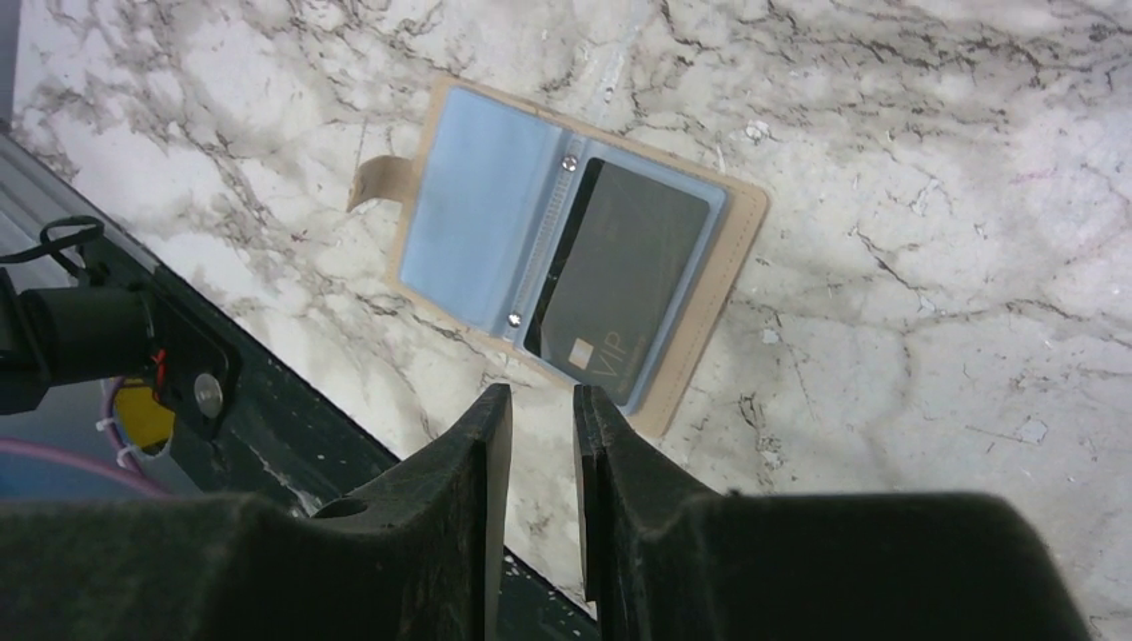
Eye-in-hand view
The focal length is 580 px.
How wide must the gripper open to fit around the card holder at (576, 237)? Give it in metres.
Answer:
0.104 meters
From the image, estimate how long the black credit card at (634, 223) really is. Give it in metres.
Answer:
0.086 meters
How much distance separates the camera from the black credit card at (634, 223)? Give it in metres.
Answer:
0.220 meters
